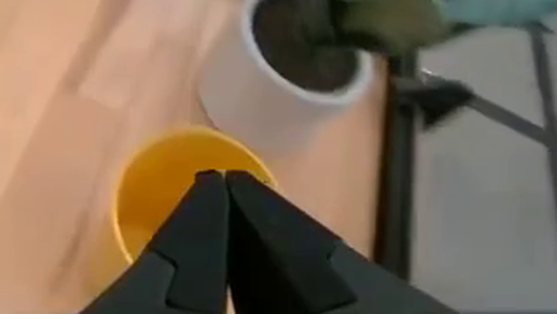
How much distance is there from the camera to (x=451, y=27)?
0.934ft

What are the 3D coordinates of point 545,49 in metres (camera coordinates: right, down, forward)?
(1.021, -0.425, 2.380)

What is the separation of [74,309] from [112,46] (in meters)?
0.178

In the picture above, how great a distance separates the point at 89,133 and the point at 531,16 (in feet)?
0.803

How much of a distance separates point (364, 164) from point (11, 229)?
257mm

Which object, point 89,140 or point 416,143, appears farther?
point 416,143

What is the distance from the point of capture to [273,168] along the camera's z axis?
15.78 inches

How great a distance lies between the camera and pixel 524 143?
205.2cm

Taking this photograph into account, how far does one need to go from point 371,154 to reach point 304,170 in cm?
6.5

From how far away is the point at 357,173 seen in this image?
1.434 feet

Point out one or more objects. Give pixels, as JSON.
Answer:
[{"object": "cup", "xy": [165, 203]}]

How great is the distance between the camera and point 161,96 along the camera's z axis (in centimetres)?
37.9

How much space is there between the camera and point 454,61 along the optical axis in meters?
2.082

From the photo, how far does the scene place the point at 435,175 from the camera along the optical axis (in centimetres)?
178.9

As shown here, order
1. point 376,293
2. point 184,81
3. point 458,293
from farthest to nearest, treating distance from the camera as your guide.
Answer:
point 458,293
point 184,81
point 376,293

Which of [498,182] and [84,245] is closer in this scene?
[84,245]

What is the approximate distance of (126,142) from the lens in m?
0.351

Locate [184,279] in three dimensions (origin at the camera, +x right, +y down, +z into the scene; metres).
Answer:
(-0.011, 0.014, 0.066)
